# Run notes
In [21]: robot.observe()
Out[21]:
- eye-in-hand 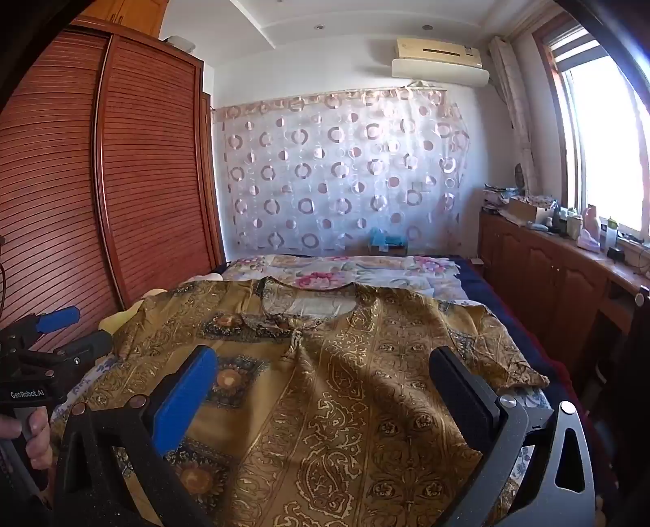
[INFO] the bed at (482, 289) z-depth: 105 cm.
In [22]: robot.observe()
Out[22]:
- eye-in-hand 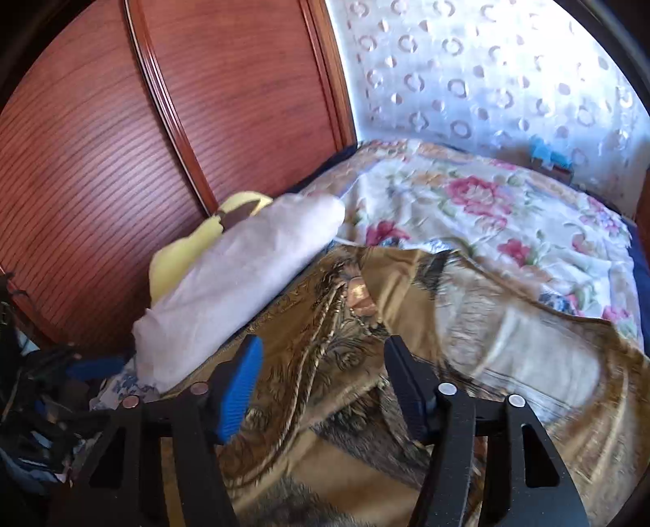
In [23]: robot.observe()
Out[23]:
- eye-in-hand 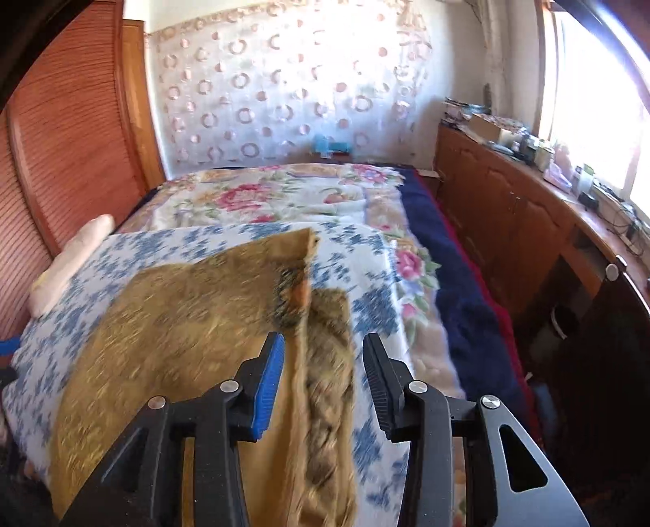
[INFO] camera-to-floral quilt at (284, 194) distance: 107 cm.
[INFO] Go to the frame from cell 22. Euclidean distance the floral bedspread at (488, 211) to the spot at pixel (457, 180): 21 cm.
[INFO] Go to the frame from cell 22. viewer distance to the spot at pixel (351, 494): 12 cm.
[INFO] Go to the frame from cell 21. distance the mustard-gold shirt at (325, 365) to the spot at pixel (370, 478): 16 cm.
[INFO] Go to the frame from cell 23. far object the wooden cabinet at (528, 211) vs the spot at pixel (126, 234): The wooden cabinet at (528, 211).
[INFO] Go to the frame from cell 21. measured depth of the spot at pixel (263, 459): 18 cm.
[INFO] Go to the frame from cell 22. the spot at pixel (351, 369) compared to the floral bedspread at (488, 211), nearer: The spot at pixel (351, 369).
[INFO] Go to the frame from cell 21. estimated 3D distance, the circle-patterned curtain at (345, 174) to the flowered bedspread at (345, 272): 103 cm.
